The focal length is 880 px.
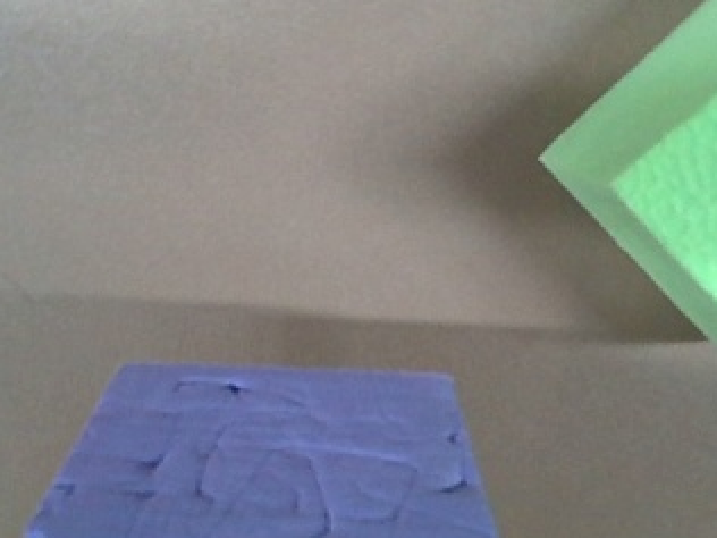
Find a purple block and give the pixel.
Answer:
(259,518)

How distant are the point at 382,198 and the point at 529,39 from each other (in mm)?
47

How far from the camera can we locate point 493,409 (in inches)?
8.32

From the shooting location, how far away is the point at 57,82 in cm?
19.6

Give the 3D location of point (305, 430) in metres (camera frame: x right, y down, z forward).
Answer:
(-0.008, 0.024, 0.133)

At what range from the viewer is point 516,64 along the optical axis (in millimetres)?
191

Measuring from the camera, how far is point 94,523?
107mm

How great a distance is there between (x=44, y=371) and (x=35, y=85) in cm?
6.9

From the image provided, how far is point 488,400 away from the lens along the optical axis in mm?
211

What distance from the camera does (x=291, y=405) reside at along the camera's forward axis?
0.140m

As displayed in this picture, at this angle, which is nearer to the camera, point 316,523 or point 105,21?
point 316,523

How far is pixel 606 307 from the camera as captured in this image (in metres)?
0.204

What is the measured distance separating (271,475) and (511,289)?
0.099m

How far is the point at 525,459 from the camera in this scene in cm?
21.4

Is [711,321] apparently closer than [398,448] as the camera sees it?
No

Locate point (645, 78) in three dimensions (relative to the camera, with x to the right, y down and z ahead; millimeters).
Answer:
(57, -38, 175)

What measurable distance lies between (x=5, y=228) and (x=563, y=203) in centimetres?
13.0

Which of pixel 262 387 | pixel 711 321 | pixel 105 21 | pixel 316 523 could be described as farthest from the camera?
pixel 105 21
